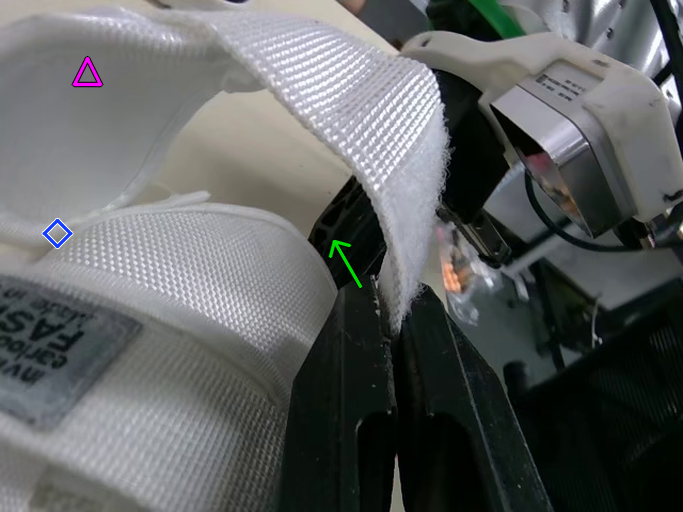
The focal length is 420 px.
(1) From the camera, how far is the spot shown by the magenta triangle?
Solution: 7.5 centimeters
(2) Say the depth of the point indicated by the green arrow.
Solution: 15.1 centimeters
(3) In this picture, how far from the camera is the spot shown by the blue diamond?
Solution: 9.9 centimeters
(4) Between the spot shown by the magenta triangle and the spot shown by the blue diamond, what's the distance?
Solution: 4.3 centimeters
